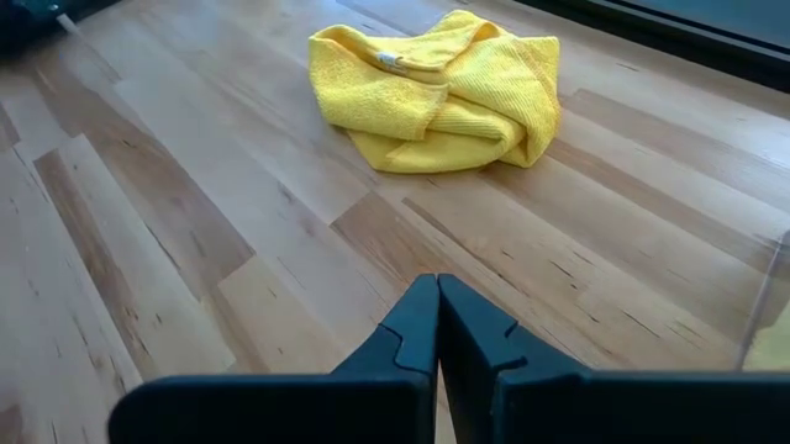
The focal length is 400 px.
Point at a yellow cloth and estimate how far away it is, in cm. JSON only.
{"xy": [440, 98], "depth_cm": 26.3}
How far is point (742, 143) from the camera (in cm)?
24.8
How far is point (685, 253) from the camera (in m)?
0.214
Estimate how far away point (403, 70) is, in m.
0.291
